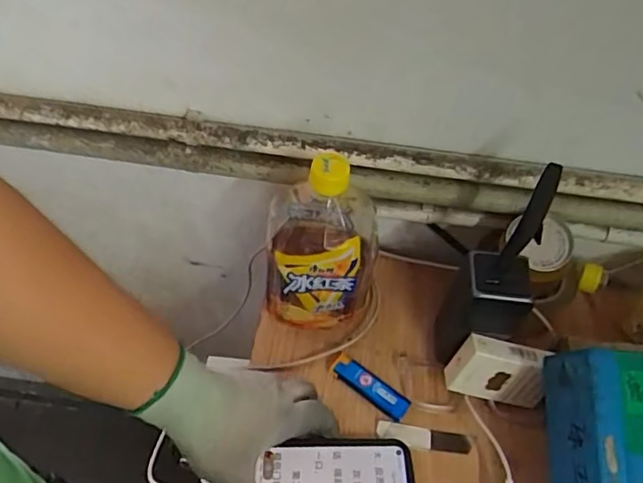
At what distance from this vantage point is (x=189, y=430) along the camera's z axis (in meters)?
0.400

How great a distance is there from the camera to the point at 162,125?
509 millimetres

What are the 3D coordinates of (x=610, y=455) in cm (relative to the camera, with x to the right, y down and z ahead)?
(20.2, 15.0, 39.2)

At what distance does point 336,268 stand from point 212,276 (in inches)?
13.04

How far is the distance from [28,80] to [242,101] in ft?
0.652

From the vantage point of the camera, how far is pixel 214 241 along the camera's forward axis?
677 mm

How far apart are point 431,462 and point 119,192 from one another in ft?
1.387

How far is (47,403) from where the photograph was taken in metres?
1.232

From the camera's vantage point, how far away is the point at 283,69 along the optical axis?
0.478 meters

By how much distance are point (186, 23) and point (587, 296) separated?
0.485 m

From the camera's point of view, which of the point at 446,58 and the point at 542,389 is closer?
the point at 446,58

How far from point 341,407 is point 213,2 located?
367 mm

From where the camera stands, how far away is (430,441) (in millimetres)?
515

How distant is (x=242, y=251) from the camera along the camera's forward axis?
2.253 ft

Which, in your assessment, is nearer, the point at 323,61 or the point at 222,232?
the point at 323,61

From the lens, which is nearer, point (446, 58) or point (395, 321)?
point (446, 58)

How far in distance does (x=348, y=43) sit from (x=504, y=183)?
19.1cm

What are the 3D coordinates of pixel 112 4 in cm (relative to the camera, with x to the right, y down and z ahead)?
(-16.4, -18.7, 44.1)

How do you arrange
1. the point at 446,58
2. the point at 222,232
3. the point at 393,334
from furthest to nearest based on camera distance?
the point at 222,232
the point at 393,334
the point at 446,58

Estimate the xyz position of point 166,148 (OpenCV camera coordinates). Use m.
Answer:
(-0.147, -0.088, 0.529)

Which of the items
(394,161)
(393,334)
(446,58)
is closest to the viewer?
(446,58)

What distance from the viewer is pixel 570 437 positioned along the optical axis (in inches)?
17.03

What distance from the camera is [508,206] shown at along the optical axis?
1.743 ft
